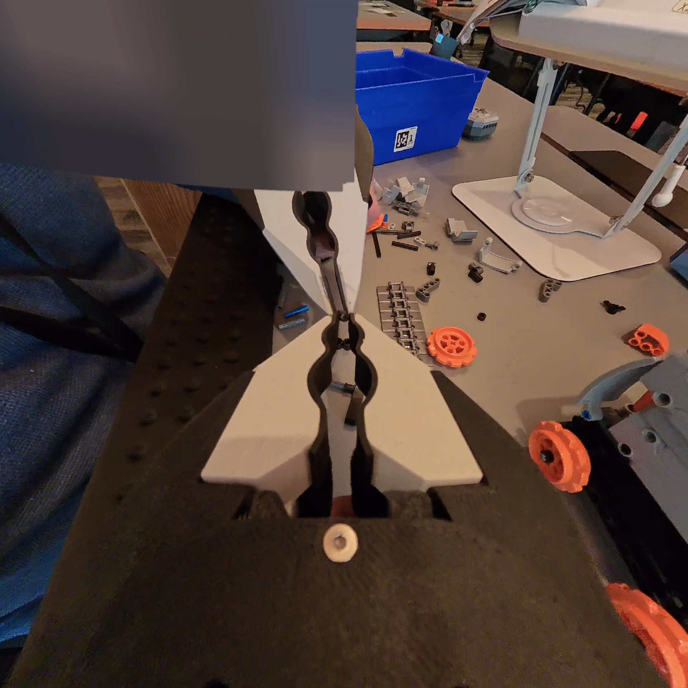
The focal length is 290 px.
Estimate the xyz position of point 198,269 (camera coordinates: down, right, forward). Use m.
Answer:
(-0.071, -0.139, 0.276)

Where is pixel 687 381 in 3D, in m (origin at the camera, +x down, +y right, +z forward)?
(0.015, 0.141, 0.119)

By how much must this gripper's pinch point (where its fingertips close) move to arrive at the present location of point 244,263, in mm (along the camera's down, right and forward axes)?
(-64, -98, 130)

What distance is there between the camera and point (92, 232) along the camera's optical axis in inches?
8.84

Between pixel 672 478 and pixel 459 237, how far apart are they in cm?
27.5

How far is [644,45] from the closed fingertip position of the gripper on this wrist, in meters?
0.32

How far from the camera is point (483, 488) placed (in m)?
0.06

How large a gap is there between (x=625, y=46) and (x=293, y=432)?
38.7 centimetres

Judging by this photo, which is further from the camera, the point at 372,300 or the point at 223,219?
the point at 223,219

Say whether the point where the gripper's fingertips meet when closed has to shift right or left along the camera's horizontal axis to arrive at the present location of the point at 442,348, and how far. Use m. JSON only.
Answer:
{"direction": "right", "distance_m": 0.079}

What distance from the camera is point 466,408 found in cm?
8.1

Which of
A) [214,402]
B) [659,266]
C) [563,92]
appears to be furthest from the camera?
[563,92]

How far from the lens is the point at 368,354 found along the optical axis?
10.3cm

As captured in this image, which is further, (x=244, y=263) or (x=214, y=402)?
(x=244, y=263)

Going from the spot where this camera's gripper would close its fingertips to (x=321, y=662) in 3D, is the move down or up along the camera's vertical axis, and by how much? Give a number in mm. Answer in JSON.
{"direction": "down", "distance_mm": 57}

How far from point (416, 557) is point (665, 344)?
335 mm

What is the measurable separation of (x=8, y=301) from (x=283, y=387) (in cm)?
19.2

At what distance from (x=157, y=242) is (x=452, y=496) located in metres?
0.93

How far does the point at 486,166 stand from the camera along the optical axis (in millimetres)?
481

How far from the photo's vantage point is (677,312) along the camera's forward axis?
0.28 meters

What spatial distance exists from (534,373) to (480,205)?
270 mm

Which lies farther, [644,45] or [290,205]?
[644,45]

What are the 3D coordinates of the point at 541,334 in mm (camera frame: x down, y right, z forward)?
(-9, 181, 263)

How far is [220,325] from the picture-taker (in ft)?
0.77

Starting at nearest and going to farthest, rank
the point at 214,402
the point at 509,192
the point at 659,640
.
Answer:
1. the point at 214,402
2. the point at 659,640
3. the point at 509,192

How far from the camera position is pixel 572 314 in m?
0.28

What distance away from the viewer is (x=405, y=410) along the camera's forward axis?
80 mm
